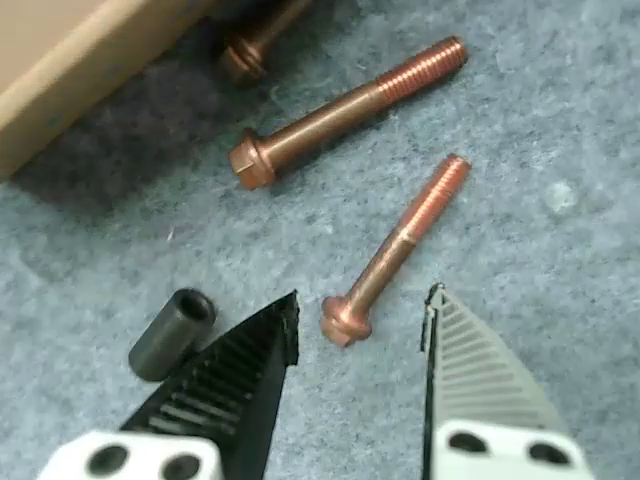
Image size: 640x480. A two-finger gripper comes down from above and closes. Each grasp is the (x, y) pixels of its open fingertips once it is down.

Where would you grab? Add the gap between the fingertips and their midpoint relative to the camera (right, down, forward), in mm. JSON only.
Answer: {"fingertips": [[324, 213], [452, 289]], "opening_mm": 55, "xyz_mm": [25, 5, 158]}

